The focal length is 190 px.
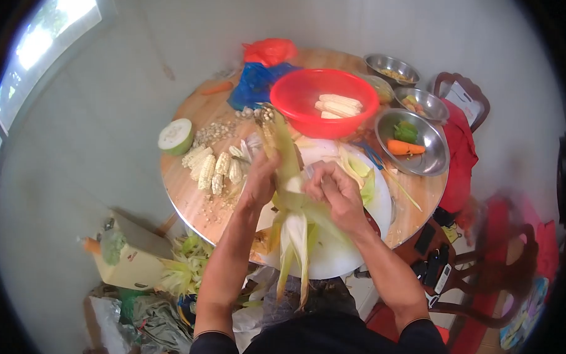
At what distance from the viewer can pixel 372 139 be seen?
2.034ft

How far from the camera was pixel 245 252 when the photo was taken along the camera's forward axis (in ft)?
1.154

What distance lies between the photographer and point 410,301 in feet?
0.832

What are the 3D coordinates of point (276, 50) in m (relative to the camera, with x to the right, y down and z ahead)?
(-0.032, -0.721, 0.926)

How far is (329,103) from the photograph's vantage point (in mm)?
645

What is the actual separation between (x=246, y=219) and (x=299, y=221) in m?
0.103

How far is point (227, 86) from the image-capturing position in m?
0.858

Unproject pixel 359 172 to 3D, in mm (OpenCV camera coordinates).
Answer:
(218, -13, 516)

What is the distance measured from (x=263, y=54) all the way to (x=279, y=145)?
86.6cm

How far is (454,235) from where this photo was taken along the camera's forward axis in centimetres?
101.5

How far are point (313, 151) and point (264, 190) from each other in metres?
0.311

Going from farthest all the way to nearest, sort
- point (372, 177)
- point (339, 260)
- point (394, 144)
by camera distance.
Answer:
point (394, 144), point (372, 177), point (339, 260)

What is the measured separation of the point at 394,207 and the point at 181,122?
780 millimetres

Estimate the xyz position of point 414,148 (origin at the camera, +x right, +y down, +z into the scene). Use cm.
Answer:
(47.0, -10.2, 56.2)

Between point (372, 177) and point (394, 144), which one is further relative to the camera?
point (394, 144)

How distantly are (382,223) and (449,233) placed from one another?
1218mm

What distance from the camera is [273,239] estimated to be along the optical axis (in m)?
0.429

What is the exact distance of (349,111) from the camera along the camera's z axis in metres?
0.585

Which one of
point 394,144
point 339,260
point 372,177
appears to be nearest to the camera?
point 339,260

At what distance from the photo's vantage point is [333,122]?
54.4 centimetres

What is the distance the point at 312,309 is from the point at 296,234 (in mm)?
270

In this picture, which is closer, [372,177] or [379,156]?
[372,177]
